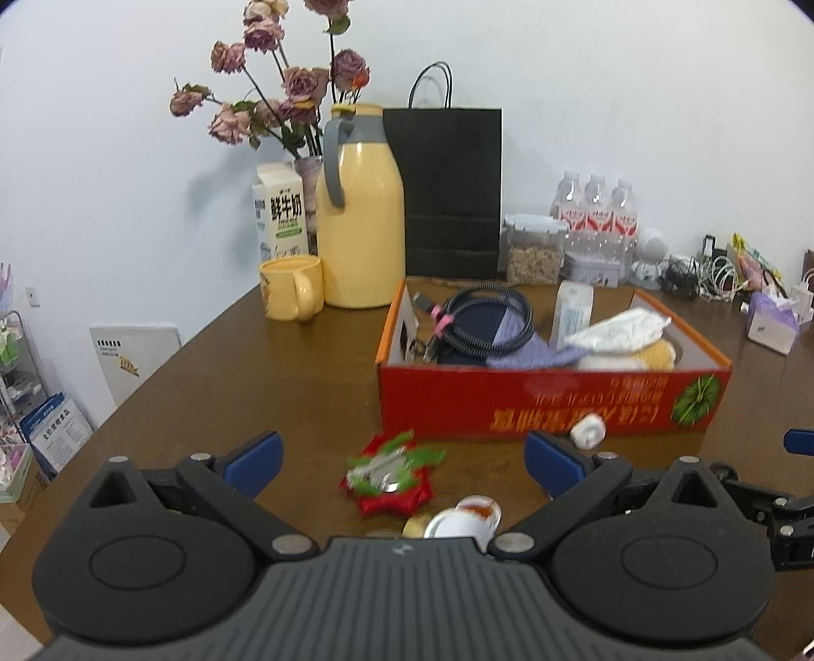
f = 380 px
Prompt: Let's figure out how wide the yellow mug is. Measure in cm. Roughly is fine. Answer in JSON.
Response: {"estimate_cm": 9}

